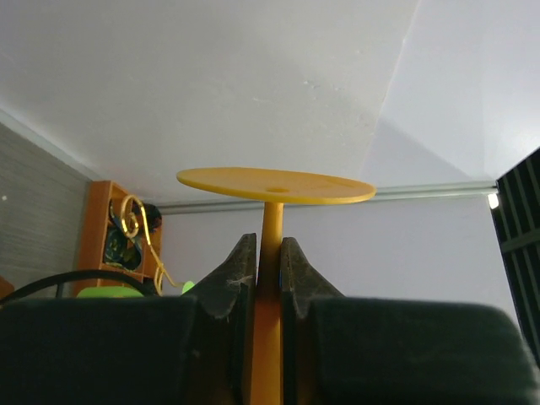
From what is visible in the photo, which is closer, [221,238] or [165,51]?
[165,51]

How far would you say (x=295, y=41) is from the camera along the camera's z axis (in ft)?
1.32

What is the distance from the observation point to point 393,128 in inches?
23.35

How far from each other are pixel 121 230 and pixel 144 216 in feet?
0.27

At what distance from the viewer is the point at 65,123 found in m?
0.54

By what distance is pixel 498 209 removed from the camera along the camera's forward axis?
2.46 m

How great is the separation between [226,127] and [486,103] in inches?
16.91

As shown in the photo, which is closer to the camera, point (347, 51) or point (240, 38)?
point (240, 38)

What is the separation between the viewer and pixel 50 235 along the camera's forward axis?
0.56 metres

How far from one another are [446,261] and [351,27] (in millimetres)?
658

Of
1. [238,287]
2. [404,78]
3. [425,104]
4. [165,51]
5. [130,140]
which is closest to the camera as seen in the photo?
[238,287]

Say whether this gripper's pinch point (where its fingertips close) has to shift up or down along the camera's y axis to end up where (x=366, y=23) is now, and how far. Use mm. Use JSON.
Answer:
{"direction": "up", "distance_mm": 227}

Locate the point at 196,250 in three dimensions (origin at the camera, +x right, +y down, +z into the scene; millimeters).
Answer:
(-200, 125, 895)

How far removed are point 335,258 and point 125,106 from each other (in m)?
0.60

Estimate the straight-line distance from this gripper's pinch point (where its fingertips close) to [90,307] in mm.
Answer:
117

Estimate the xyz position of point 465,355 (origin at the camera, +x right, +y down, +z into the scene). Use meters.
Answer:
(0.019, 0.014, 0.031)

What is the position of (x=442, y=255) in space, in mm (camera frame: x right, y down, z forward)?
(434, 129, 827)

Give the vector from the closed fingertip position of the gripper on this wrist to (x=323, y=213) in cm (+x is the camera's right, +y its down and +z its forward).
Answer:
(14.6, 1.0, 74.2)

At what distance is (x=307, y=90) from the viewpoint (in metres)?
0.49

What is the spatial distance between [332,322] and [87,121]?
1.997 feet

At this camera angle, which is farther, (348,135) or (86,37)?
(348,135)

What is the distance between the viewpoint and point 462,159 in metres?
0.72

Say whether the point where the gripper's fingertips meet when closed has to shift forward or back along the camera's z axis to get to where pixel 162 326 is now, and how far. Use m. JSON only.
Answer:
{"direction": "back", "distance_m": 0.117}

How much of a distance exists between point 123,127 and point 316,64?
33.9 centimetres

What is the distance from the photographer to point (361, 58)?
43.3 cm

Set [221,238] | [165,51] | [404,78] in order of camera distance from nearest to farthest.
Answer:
1. [165,51]
2. [404,78]
3. [221,238]

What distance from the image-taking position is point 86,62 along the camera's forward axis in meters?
0.42
